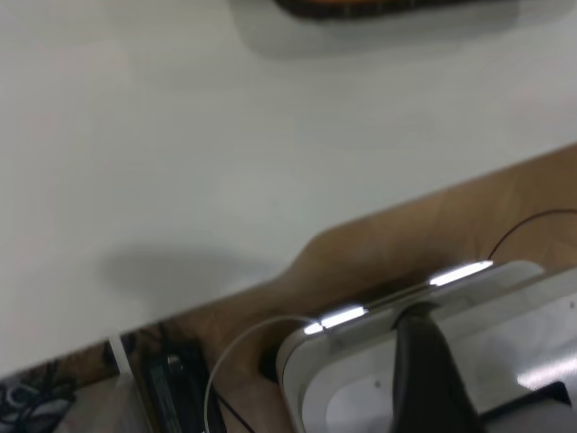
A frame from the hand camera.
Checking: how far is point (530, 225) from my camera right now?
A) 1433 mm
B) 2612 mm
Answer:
A) 1433 mm
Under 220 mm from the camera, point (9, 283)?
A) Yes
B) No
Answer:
B) No
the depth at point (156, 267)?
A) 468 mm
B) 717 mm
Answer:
A) 468 mm
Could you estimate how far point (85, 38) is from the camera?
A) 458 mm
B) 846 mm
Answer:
A) 458 mm
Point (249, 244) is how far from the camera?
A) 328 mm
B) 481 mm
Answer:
B) 481 mm
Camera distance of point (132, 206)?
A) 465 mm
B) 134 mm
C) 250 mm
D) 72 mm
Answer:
A) 465 mm
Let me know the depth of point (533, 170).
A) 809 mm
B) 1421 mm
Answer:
B) 1421 mm
